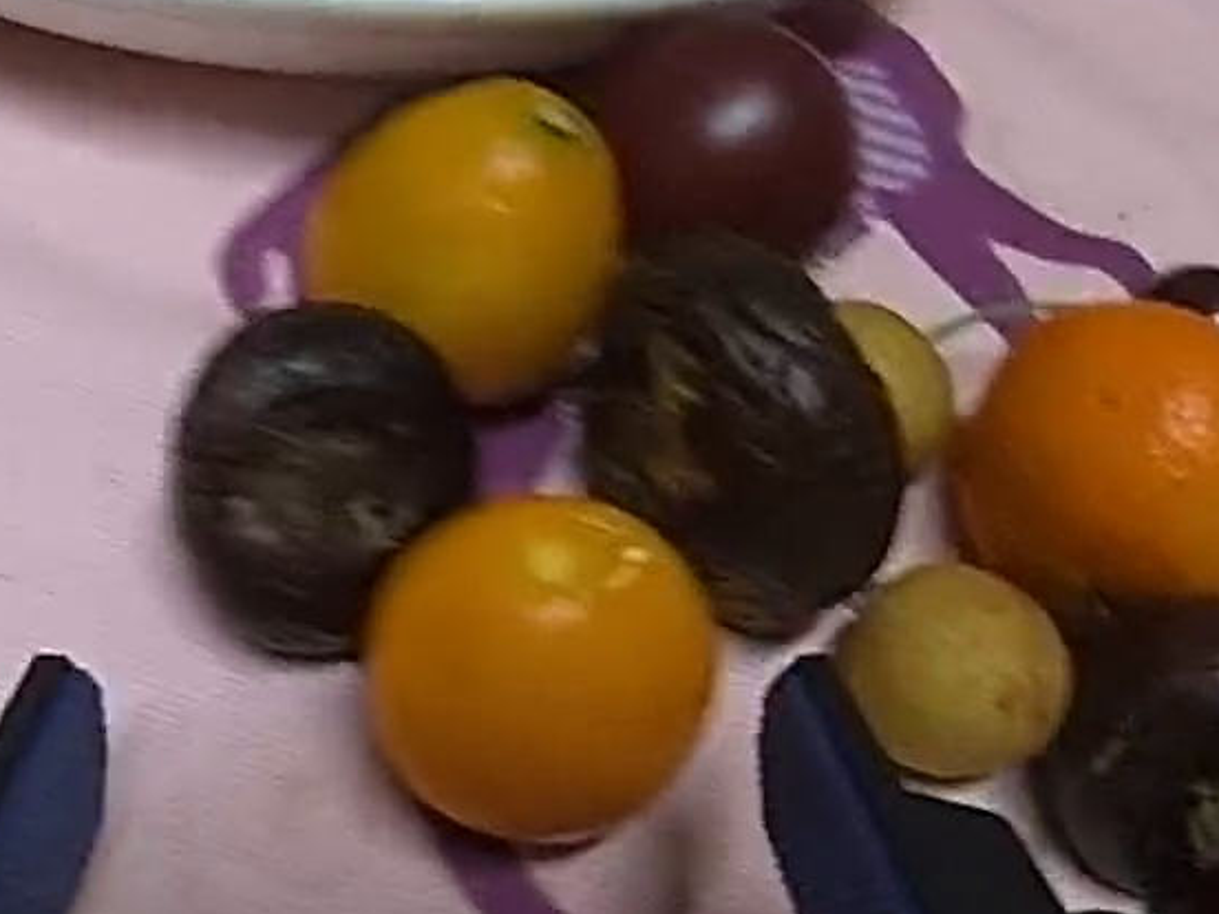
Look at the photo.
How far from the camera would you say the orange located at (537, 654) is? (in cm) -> It's roughly 11.8 cm from the lens.
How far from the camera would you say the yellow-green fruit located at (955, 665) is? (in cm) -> It's roughly 13.7 cm from the lens.
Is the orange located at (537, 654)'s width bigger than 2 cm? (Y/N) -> Y
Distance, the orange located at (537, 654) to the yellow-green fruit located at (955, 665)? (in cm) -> Straight line: 5.2 cm.
